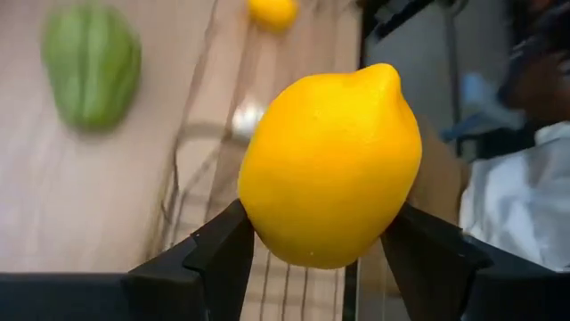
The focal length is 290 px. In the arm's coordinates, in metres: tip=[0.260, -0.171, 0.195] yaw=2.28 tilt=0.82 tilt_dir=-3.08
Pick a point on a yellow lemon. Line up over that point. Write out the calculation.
Yellow lemon: at (329, 165)
Going straight down, the gripper lands at: (313, 213)
Error right in the picture ~ -0.020 m, after correcting for the viewing angle (in raw pixels, the point is right of the landing spot)
Error up in the picture ~ 0.009 m
Picture right, in the arm's axes = (cos(yaw), sin(yaw)) = (cos(2.28), sin(2.28)) = (-0.651, 0.759)
Picture up, in the arm's axes = (-sin(yaw), cos(yaw)) = (-0.759, -0.651)
Move = error right * picture right + error up * picture up = -0.020 * (-0.651, 0.759) + 0.009 * (-0.759, -0.651) = (0.006, -0.021) m
New position = tip + move = (0.260, -0.171) + (0.006, -0.021) = (0.266, -0.192) m
Length of the move = sqrt(0.006**2 + (-0.021)**2) = 0.022 m
Lined up already (within 0.02 m)? 0.022 >= 0.02, so no
